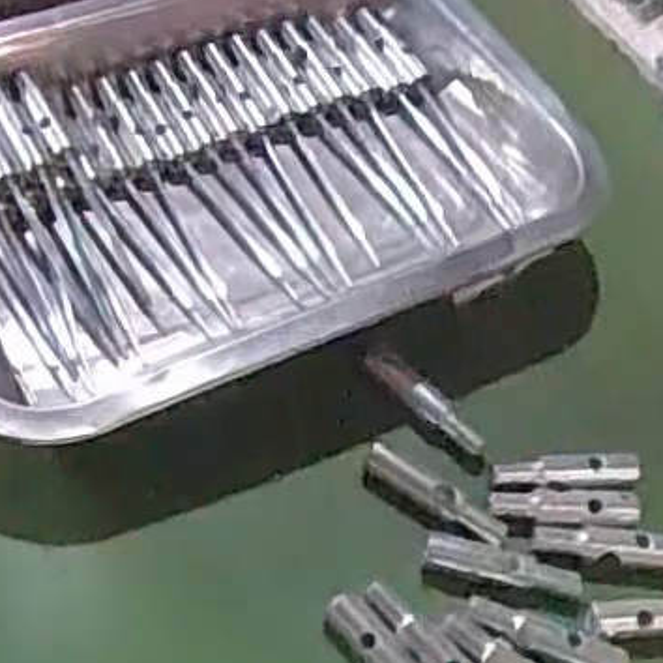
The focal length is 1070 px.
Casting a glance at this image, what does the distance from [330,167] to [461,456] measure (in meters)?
0.137

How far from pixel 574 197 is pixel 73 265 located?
7.43 inches

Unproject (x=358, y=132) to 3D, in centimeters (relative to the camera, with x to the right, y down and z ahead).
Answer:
(1.1, -8.5, 45.1)

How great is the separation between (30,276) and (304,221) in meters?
0.112

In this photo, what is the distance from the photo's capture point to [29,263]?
1.283 feet

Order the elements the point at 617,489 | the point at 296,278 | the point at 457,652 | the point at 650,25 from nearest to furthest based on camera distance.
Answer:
the point at 457,652
the point at 617,489
the point at 296,278
the point at 650,25

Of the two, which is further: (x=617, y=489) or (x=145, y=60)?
(x=145, y=60)

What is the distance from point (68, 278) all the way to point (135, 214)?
0.134 feet

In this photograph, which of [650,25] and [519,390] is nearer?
[519,390]

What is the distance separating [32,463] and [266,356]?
0.087 metres

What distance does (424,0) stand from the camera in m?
0.466

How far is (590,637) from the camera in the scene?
0.345 meters

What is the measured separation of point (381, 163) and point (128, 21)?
124mm

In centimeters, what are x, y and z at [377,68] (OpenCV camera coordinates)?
(2.0, -11.5, 46.2)

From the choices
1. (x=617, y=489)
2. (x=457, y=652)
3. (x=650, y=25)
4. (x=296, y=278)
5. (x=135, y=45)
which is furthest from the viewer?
(x=650, y=25)

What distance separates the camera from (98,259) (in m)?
0.398

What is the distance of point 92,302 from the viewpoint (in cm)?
38.6

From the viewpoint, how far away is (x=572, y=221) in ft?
1.280

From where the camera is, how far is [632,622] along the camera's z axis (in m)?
0.350

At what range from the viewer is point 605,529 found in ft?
1.199

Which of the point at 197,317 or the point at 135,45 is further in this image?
the point at 135,45

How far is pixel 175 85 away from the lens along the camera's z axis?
1.450 ft

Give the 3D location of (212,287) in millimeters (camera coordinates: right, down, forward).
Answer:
(-46, -17, 408)
